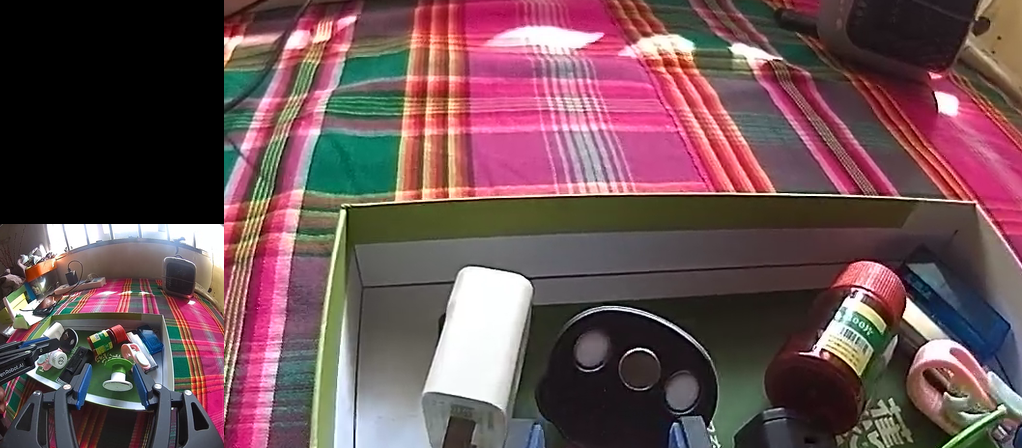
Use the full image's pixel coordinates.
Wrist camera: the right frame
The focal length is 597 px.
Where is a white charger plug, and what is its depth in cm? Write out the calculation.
Pixel: (478, 361)
Edges: (430, 369), (517, 388)
Size in the image = √((517 − 430)² + (388 − 369)²) = 89 px
Physical size ≈ 2.0 cm
Distance from the camera = focal length × physical size / size in the image = 597 × 2.0 / 89 = 13.4 cm
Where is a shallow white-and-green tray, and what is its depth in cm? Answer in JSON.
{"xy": [652, 216], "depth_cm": 18.7}
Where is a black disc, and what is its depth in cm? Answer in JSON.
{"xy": [632, 381], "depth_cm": 14.8}
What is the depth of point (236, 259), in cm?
18.4
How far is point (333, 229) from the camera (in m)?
0.20
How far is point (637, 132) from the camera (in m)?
0.27
